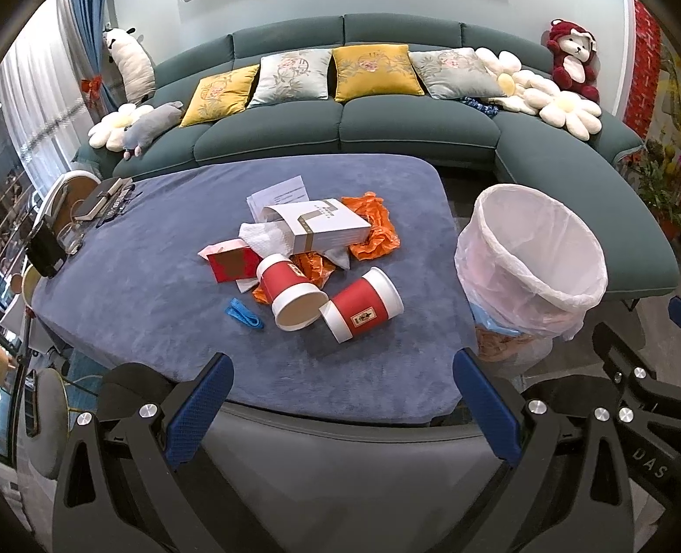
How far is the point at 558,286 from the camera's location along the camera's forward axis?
38.6 cm

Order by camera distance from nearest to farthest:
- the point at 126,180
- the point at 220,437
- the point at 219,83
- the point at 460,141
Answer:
the point at 220,437 < the point at 126,180 < the point at 460,141 < the point at 219,83

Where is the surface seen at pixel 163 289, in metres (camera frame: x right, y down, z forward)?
(-0.327, 0.025, 0.418)

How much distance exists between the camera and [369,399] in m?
0.29

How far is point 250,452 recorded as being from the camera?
24.9 cm

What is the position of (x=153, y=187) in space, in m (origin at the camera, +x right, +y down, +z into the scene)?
(-0.602, -0.285, 0.678)

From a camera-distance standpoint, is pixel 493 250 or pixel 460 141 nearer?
pixel 493 250

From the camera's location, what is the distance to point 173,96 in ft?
4.14

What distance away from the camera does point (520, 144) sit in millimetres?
785

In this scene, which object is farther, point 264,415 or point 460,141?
point 460,141

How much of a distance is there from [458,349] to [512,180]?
81.4cm

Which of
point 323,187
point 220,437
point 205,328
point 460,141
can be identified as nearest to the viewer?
point 220,437

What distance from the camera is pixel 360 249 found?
41.3 centimetres

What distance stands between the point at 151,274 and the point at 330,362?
40.2cm

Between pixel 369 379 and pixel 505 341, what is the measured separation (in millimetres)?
246

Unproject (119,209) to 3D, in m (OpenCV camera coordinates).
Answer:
(-0.710, -0.211, 0.625)

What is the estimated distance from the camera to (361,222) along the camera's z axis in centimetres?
41.8

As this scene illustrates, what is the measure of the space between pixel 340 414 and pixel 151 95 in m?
2.36

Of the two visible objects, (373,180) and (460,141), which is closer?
(373,180)

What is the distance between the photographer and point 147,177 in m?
1.11

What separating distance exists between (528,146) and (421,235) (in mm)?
800

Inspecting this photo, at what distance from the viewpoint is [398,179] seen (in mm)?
556

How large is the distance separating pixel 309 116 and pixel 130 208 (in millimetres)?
812
